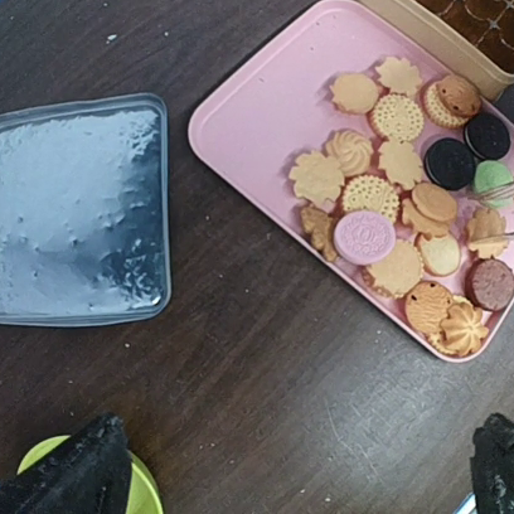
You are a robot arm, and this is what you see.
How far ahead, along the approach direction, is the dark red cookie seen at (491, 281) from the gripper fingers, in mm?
211
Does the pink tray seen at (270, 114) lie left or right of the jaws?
left
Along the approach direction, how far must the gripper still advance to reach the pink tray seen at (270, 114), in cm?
29.3
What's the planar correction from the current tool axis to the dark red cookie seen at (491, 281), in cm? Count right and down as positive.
[15.6, 8.7]
